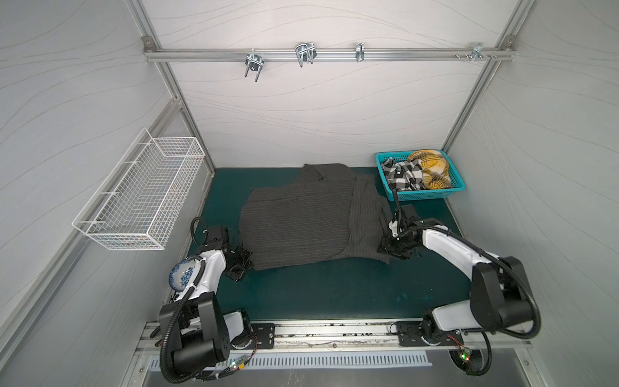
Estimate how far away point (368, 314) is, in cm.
79.8
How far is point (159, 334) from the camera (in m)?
0.754
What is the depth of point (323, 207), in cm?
109.0
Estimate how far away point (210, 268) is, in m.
0.529
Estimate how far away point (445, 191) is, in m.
1.052
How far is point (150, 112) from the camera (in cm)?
81.2
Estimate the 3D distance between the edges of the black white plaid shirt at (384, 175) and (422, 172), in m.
0.182
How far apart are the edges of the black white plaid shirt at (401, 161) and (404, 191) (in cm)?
16.3
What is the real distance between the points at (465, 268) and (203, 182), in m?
1.163
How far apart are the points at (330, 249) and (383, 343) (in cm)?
35.7
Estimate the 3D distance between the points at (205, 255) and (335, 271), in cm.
48.0
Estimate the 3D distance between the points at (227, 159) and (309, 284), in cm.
76.7
